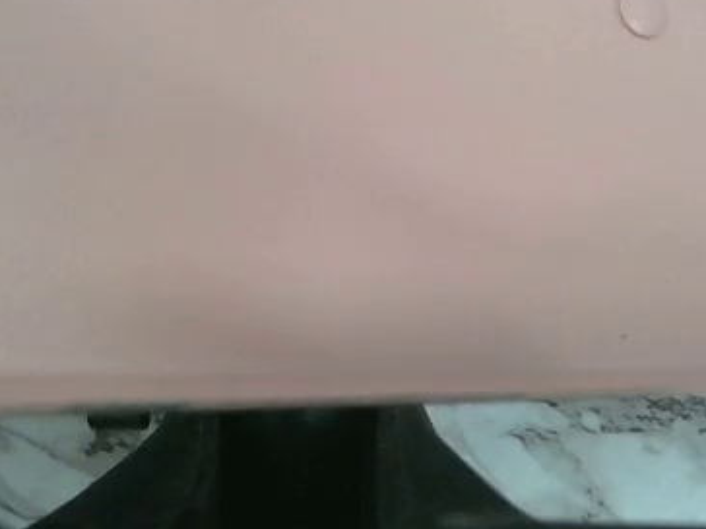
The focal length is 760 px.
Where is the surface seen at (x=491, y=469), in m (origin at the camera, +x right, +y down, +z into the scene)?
(0.037, 0.055, 0.201)

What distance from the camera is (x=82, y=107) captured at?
3.33 inches

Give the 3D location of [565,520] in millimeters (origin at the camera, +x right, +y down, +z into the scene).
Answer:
(57, 68, 201)

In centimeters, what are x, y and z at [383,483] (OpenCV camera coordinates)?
(0.4, 2.6, 9.1)

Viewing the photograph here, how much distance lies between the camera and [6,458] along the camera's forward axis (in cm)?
18.2

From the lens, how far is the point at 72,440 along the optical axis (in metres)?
0.185

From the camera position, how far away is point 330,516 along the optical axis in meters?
0.120

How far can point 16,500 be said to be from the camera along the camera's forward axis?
18.0cm

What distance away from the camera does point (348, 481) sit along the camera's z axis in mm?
121

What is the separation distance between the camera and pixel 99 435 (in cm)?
18.7

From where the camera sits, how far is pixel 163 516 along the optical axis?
79 mm

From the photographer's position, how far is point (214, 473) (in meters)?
0.098
